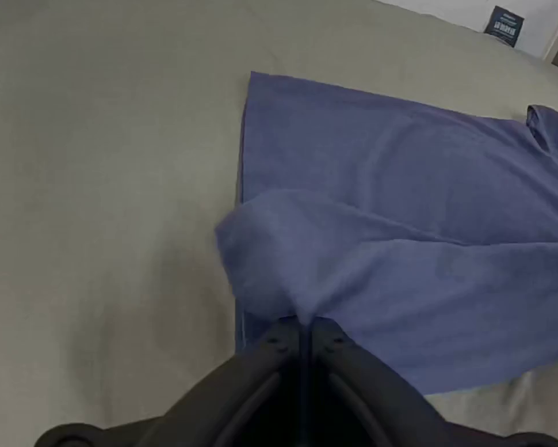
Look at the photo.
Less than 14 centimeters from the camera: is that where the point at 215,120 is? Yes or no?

no

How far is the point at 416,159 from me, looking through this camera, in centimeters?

around 29.5 centimeters

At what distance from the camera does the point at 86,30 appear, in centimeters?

around 40.8 centimeters

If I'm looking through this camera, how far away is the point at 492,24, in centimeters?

around 88.6 centimeters

